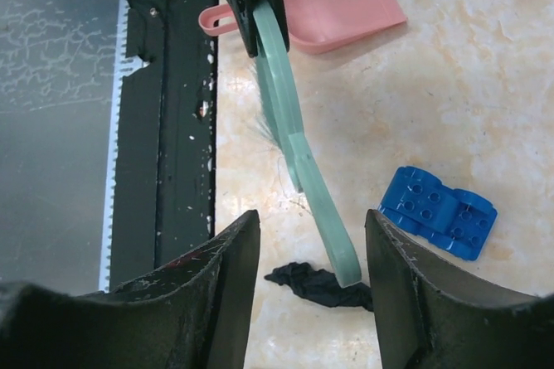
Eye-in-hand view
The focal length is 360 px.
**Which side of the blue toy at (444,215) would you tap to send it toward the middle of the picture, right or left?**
right

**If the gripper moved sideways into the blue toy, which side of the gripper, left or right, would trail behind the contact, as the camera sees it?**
left

